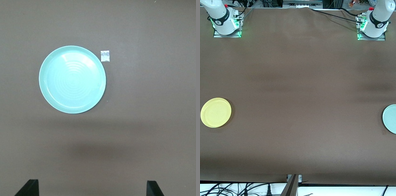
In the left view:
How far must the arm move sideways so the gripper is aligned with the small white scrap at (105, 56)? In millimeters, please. 11 right
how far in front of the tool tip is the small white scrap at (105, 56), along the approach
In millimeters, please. 361
